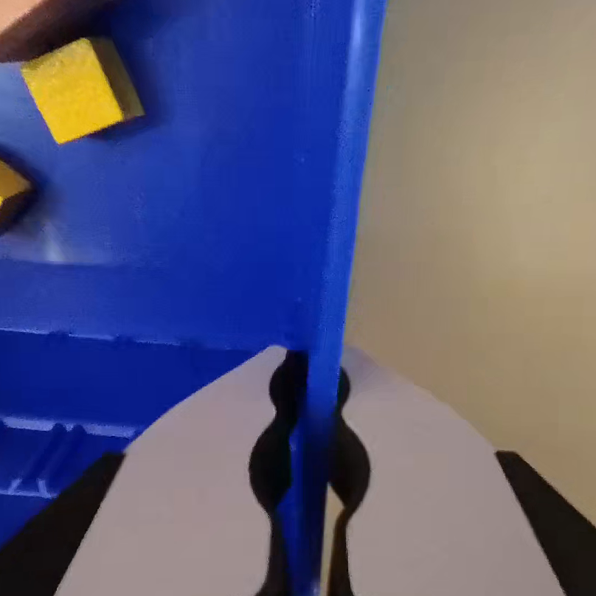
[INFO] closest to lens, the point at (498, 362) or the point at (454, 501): the point at (454, 501)
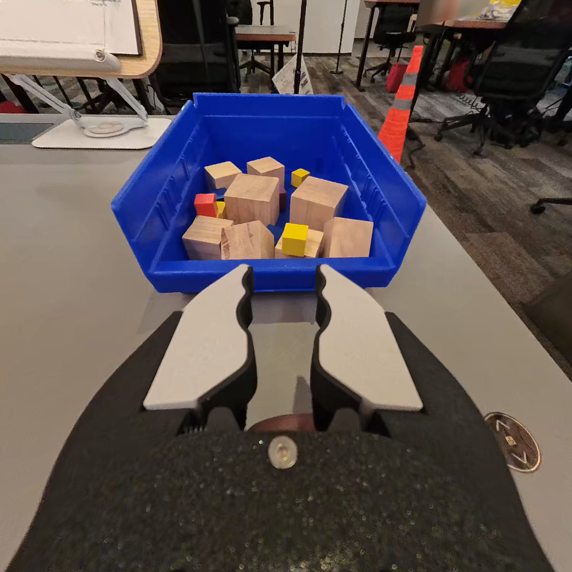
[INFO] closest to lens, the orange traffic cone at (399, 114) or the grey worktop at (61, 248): the grey worktop
